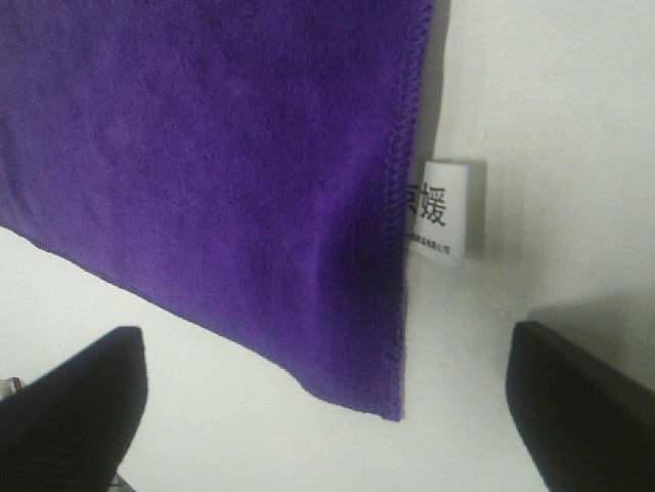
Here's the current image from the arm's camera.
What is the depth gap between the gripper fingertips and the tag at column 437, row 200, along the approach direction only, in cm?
Roughly 1.2 cm.

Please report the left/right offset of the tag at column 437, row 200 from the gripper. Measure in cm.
From here, 2.6 cm to the right.

